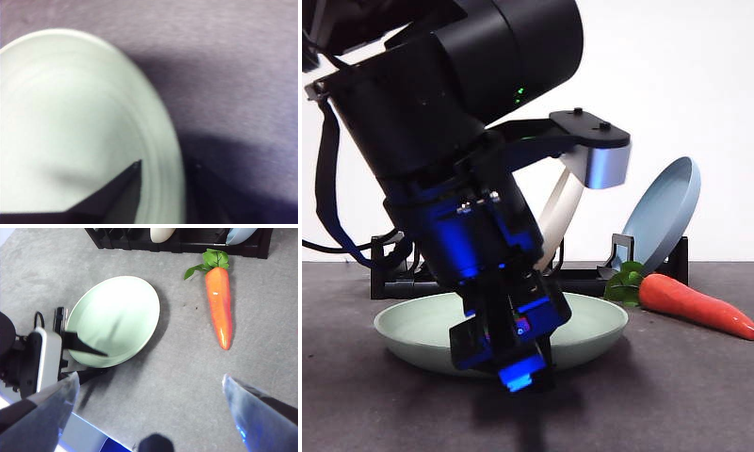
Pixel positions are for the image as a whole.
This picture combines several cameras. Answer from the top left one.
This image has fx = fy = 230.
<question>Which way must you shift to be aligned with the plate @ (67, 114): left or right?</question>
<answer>left</answer>
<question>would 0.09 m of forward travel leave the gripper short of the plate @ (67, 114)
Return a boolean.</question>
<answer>false</answer>
